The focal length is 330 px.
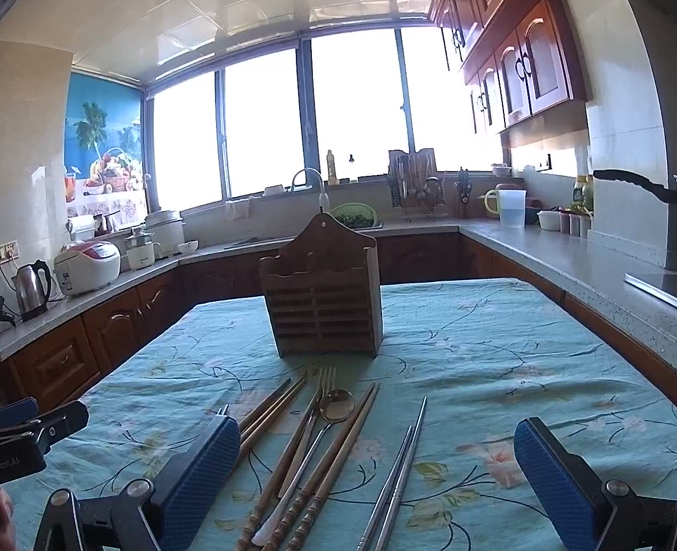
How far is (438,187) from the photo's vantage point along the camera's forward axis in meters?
1.724

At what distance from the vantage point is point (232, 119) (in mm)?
2155

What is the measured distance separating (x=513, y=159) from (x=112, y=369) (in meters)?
2.546

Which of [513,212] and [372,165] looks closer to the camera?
[513,212]

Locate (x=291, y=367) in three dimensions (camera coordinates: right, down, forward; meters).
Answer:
(-0.064, 0.120, 0.420)

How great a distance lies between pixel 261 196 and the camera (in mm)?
2066

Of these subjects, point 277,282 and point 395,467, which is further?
point 277,282

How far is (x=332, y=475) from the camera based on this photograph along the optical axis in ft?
0.718

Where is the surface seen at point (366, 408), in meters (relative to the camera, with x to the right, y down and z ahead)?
(0.026, 0.130, 0.304)

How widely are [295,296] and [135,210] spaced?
2.318 m

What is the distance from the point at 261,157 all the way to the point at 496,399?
2259 mm

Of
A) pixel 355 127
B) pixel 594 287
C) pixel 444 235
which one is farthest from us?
pixel 355 127

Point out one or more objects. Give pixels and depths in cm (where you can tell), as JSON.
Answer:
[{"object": "spoon", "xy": [337, 411], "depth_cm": 30.1}, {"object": "teal flowered tablecloth", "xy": [502, 363], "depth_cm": 34.4}, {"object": "fork", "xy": [324, 384]}, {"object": "wooden slatted utensil holder", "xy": [324, 299], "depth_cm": 41.9}]

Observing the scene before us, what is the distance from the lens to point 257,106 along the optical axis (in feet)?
6.939

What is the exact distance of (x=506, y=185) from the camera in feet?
5.245

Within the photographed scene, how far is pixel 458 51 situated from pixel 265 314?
1.686m

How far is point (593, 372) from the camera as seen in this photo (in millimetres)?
281

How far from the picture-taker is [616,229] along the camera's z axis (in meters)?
0.676
